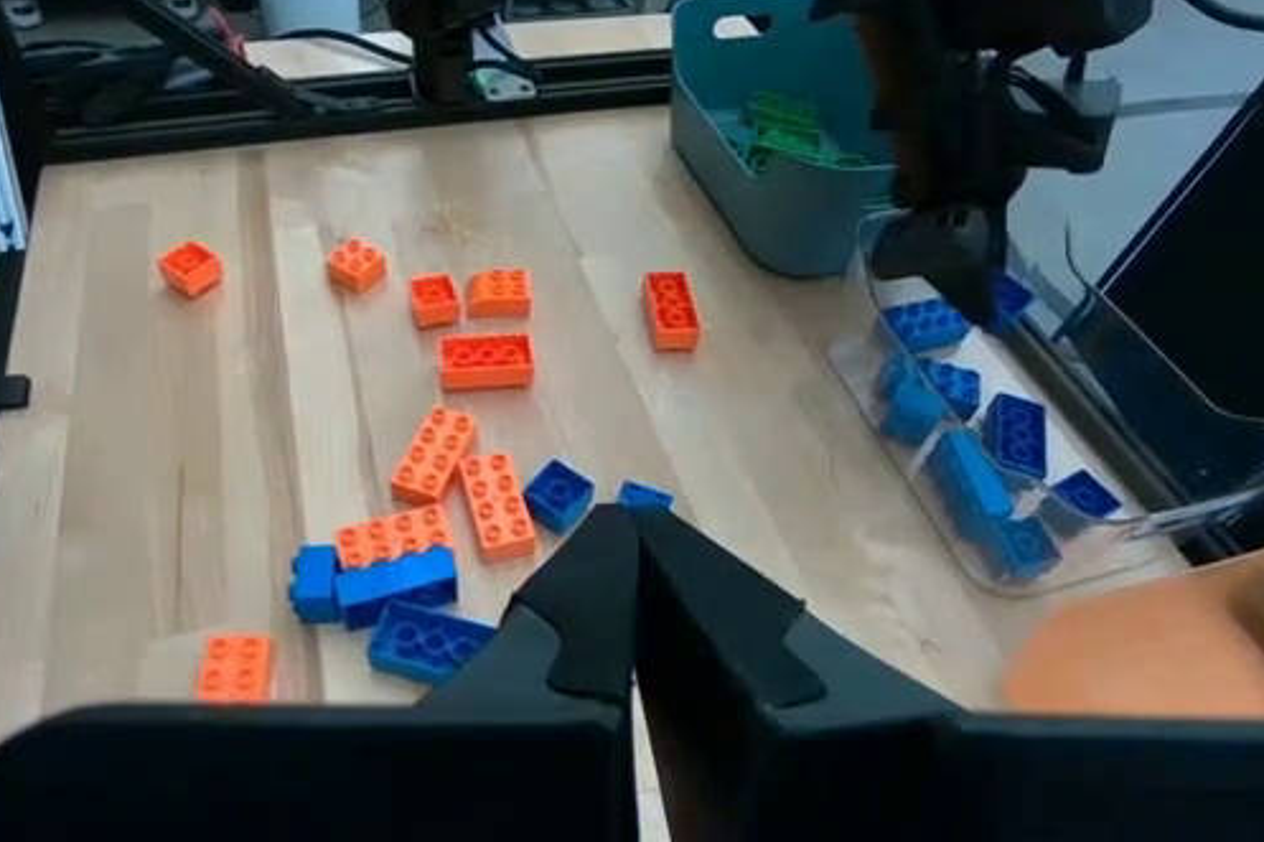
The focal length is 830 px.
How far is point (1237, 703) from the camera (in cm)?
46.0
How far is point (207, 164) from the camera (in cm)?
72.0
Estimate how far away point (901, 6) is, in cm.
41.9
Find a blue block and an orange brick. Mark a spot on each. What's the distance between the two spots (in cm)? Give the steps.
Blue block: at (420, 647), depth ≈ 43.5 cm
Orange brick: at (507, 538), depth ≈ 47.7 cm
Difference in the image plane ≈ 6.6 cm
Depth difference = 47.7 − 43.5 = 4.2 cm
Total distance = √(difference in the image plane² + depth difference²) = √(6.6² + 4.2²) = 7.8 cm
